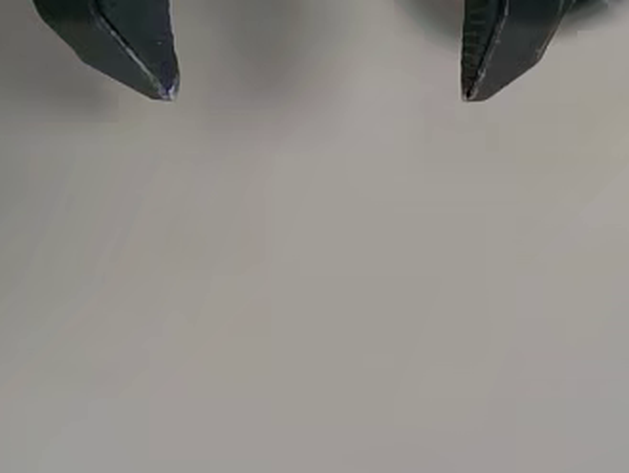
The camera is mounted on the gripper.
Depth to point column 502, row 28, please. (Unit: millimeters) 77
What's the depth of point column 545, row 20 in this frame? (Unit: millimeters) 75
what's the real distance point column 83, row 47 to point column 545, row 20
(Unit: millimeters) 50
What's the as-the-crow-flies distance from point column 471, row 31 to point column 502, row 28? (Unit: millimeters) 13
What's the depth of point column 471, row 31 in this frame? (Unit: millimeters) 89
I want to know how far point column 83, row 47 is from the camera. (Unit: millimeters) 84
